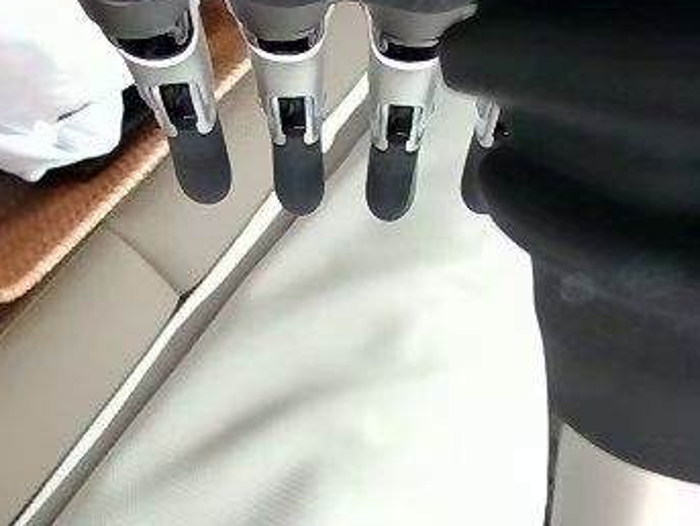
the spot at pixel (x=82, y=198) camera range (cm): 42.5
depth at the spot at pixel (x=521, y=235) (cm): 6.2
more remote of the spot at pixel (x=396, y=176) and the spot at pixel (x=111, y=465): spot at pixel (x=111, y=465)
the spot at pixel (x=378, y=304) depth (from camera) (cm): 44.6
the spot at pixel (x=154, y=27) depth value (cm): 11.5
